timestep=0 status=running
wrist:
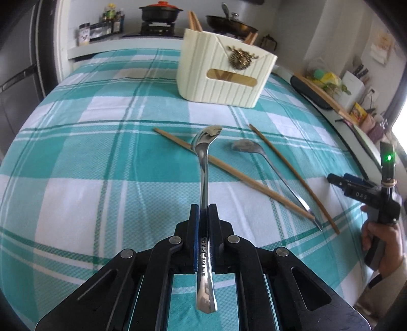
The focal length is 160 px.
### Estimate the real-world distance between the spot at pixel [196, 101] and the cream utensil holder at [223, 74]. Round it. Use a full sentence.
The distance of the spot at pixel [196, 101] from the cream utensil holder at [223, 74] is about 7 cm.

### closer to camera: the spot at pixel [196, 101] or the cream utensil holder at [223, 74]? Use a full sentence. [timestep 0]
Out of the spot at pixel [196, 101] and the cream utensil holder at [223, 74], closest to the camera is the cream utensil holder at [223, 74].

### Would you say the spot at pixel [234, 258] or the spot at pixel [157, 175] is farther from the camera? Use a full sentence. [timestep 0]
Between the spot at pixel [234, 258] and the spot at pixel [157, 175], the greater distance from the camera belongs to the spot at pixel [157, 175].

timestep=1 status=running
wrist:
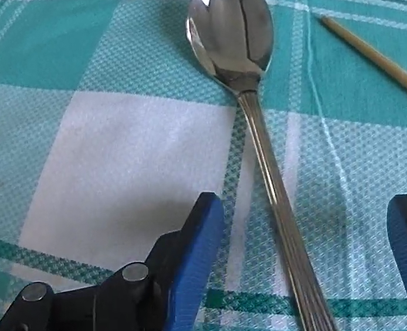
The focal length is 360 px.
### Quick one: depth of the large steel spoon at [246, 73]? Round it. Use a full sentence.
The distance from the camera to the large steel spoon at [246, 73] is 15 cm.

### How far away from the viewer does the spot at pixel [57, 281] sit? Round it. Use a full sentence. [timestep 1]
The estimated depth of the spot at pixel [57, 281] from the camera is 12 cm.

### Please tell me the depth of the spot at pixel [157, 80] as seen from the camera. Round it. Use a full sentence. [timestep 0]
Along the camera's viewing axis, the spot at pixel [157, 80] is 29 cm out.

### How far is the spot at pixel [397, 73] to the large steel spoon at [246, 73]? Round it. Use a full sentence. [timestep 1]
The estimated distance from the large steel spoon at [246, 73] to the spot at pixel [397, 73] is 7 cm.

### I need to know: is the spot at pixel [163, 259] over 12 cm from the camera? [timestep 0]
No.

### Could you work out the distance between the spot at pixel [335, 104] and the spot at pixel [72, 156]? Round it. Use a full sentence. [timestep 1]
The vector from the spot at pixel [335, 104] to the spot at pixel [72, 156] has a length of 12 cm.

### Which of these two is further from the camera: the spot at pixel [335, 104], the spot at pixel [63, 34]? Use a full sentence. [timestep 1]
Of the pair the spot at pixel [335, 104] and the spot at pixel [63, 34], the one farther out is the spot at pixel [63, 34].

